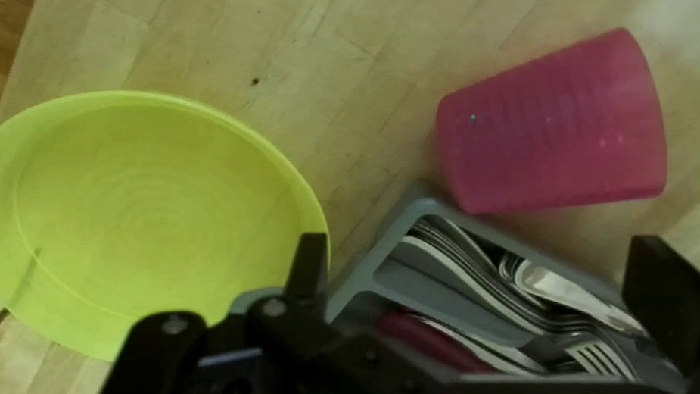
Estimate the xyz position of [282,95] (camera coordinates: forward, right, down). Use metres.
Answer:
(0.271, -0.033, -0.049)

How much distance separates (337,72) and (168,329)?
7.17 inches

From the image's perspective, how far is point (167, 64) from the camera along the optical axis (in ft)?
0.85

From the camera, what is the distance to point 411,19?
25.1cm

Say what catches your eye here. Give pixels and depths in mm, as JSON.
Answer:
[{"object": "purple cup", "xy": [555, 126], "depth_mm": 196}]

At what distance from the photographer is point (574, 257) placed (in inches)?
13.31

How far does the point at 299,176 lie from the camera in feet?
0.90

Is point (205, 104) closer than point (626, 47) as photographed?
No

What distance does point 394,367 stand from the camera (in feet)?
0.29

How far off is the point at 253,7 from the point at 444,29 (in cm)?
8.7

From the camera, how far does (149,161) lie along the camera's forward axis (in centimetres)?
28.8

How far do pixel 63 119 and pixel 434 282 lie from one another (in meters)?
0.21

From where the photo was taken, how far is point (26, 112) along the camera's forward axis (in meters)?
0.25

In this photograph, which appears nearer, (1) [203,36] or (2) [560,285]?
(1) [203,36]

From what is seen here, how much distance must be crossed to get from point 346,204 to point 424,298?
0.217 ft

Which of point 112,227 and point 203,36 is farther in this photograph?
point 112,227

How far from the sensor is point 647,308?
0.472ft

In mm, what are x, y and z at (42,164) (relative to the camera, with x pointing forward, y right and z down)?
(287, -155, -16)
